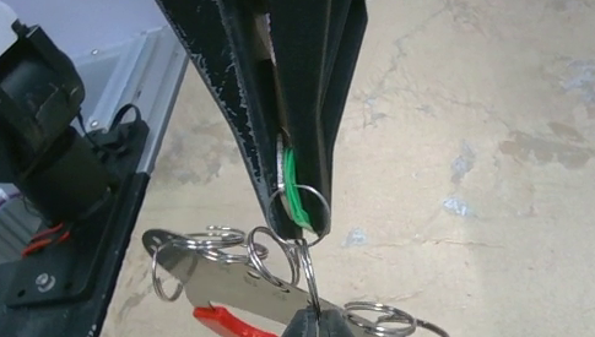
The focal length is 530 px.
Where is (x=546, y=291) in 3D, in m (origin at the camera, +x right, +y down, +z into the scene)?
(0.138, 0.068, 0.284)

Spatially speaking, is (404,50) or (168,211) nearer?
(168,211)

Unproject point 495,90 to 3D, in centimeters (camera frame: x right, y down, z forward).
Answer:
(15.5, -6.2, 41.6)

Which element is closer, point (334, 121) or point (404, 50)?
point (334, 121)

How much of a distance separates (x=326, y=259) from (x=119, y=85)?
0.370 meters

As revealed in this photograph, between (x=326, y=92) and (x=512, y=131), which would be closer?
(x=326, y=92)

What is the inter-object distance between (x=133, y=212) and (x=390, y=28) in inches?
11.71

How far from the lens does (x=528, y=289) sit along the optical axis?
0.945 ft

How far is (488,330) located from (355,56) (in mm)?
183

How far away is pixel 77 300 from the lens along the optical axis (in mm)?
388

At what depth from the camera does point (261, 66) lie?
0.461ft

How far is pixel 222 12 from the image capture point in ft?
0.419

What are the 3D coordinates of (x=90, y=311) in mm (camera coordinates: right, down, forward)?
(-148, 102, 380)

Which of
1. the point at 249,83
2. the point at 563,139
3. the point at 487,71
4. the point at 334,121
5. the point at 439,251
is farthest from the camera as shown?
the point at 487,71

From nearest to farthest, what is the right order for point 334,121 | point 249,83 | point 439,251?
point 249,83
point 334,121
point 439,251

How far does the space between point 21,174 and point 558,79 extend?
1.326 feet

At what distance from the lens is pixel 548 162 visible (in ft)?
1.142

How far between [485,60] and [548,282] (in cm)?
22.3

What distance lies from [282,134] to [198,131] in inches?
14.53

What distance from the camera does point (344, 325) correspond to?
12.0cm

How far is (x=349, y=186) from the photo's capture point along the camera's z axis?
0.391 metres

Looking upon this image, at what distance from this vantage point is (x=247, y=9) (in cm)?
13.4

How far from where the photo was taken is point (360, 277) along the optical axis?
0.330m
